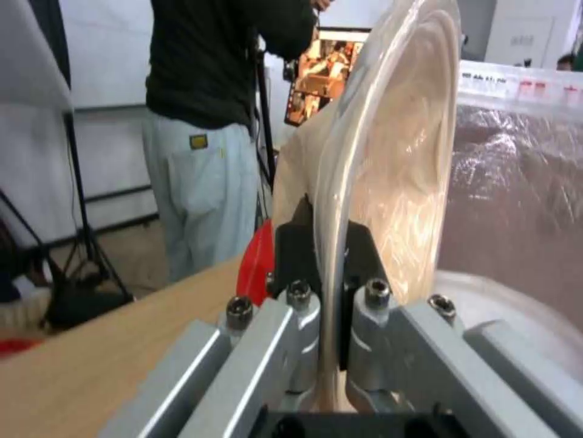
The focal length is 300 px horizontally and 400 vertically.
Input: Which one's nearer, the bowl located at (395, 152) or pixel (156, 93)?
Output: That's the bowl located at (395, 152).
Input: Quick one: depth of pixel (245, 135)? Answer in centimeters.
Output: 96 centimeters, roughly.
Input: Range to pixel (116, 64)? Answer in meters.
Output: About 2.16 meters from the camera.
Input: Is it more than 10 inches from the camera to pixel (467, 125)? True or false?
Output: true
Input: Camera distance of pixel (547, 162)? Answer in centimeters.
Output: 28 centimeters, roughly.
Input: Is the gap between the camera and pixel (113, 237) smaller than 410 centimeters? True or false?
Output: true
